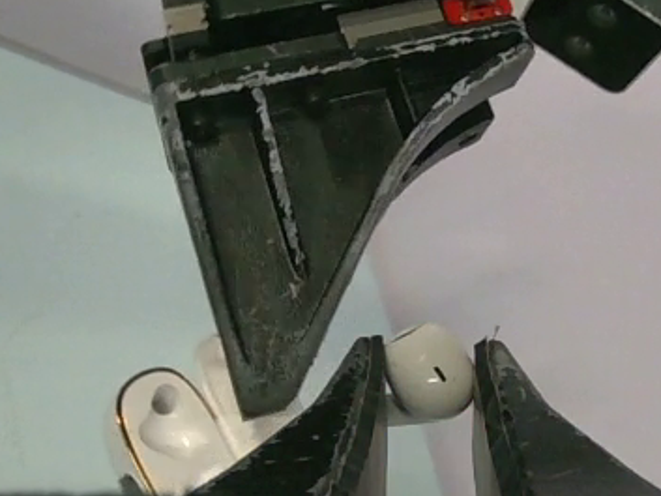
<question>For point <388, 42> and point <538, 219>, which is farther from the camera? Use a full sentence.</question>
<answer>Of the two, point <388, 42> and point <538, 219>, the farther is point <538, 219>.</answer>
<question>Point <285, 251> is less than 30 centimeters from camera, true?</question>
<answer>Yes.</answer>
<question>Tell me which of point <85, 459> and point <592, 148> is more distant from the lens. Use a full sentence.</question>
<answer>Between point <592, 148> and point <85, 459>, the one that lies farther from the camera is point <592, 148>.</answer>
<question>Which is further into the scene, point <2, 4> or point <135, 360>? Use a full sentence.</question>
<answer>Of point <2, 4> and point <135, 360>, the more distant from the viewpoint is point <2, 4>.</answer>
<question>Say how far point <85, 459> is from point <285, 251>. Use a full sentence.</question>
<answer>The straight-line distance between point <85, 459> and point <285, 251> is 36.3 centimeters.</answer>
